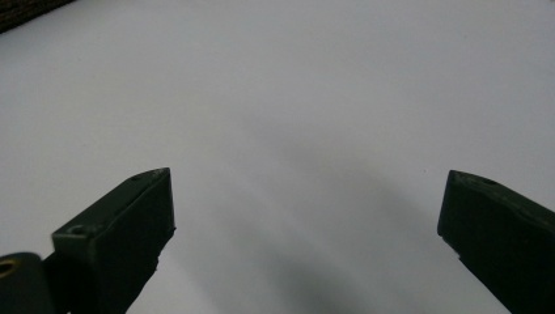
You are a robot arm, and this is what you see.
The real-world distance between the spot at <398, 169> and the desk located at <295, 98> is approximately 88 mm.
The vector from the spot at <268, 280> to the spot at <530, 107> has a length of 209 mm.
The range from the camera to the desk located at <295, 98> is 211 mm.
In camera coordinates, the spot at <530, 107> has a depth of 194 mm.
